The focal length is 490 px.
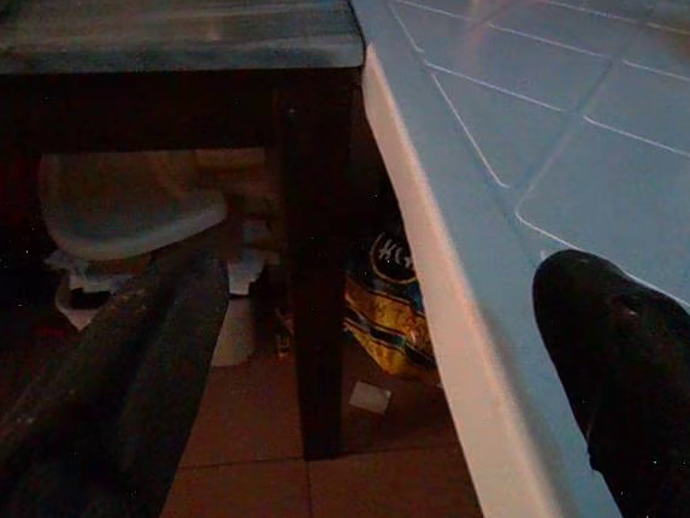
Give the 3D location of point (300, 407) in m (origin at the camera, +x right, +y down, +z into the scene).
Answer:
(-0.065, 0.216, 0.717)

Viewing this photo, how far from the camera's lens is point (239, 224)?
0.90m

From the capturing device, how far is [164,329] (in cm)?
7.2

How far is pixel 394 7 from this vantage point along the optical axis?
0.39m

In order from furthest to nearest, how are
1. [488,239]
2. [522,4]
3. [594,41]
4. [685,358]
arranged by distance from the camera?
[522,4]
[594,41]
[488,239]
[685,358]

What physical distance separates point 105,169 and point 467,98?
2.727ft

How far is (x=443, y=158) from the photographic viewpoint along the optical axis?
0.724ft

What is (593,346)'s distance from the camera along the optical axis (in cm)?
7.9

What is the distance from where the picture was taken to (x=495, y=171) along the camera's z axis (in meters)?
0.21

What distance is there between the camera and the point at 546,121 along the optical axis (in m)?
0.25

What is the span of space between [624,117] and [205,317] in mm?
254

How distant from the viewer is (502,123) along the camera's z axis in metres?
0.25

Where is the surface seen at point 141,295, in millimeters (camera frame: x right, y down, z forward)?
(-31, 6, 76)

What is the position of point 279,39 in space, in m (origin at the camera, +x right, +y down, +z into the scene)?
(-0.046, -0.156, 0.346)

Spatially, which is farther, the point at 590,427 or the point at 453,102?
the point at 453,102

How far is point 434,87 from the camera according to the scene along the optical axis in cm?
27.7

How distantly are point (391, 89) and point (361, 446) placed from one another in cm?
70.3

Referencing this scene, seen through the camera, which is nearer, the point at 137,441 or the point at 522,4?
the point at 137,441

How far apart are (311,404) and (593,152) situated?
57.5 centimetres

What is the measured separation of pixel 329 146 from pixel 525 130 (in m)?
0.20

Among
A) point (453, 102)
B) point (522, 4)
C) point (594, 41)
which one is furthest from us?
point (522, 4)

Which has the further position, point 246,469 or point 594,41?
point 246,469

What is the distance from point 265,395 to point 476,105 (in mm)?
738
